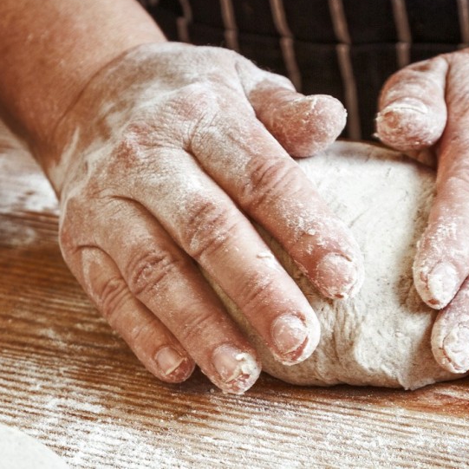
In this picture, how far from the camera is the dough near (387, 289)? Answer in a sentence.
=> From the lens, the dough near (387, 289) is about 0.695 metres away.
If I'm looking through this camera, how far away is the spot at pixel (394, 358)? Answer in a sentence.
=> Relative to the camera, the spot at pixel (394, 358) sits at a depth of 0.686 metres.
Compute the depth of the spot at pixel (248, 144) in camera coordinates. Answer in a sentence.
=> The spot at pixel (248, 144) has a depth from the camera of 0.705 metres.
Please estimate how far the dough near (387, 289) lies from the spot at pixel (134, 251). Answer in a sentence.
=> The actual distance between the dough near (387, 289) and the spot at pixel (134, 251) is close to 0.124 metres.
